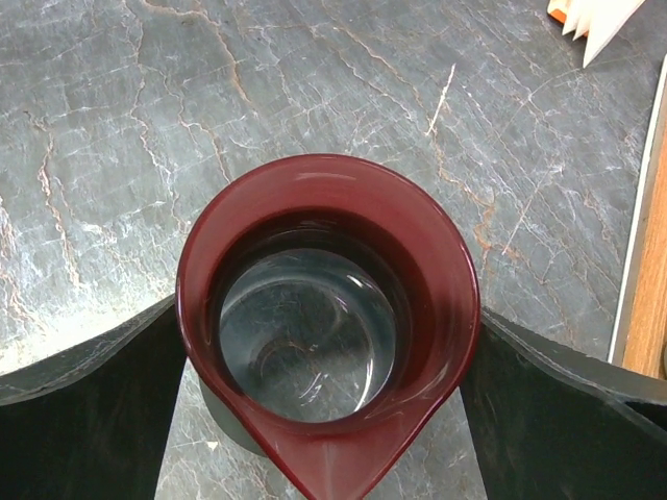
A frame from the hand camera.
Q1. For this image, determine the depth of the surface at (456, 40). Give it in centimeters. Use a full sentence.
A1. In this image, the depth of the surface at (456, 40) is roughly 32.7 centimeters.

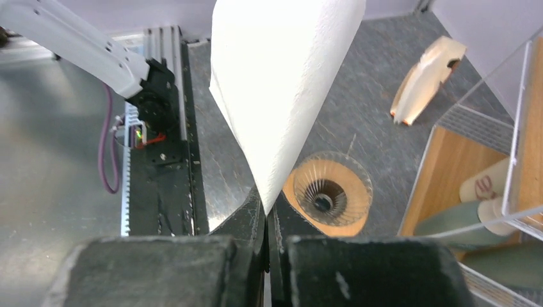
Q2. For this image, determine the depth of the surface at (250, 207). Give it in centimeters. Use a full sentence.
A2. In this image, the depth of the surface at (250, 207) is roughly 10.3 centimeters.

